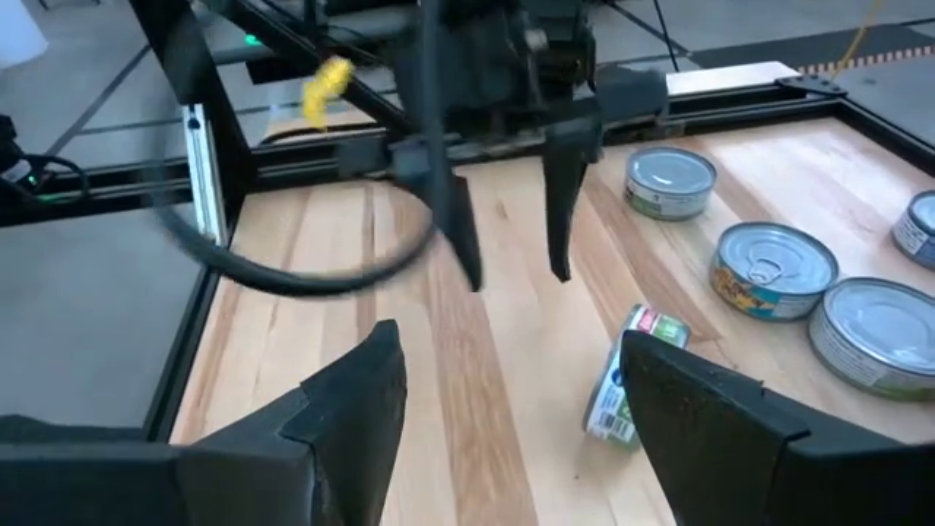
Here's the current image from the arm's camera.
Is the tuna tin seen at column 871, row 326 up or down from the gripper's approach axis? Down.
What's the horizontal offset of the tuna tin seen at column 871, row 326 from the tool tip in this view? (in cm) Right: 26.3 cm.
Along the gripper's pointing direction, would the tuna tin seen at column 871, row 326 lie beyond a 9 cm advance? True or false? True.
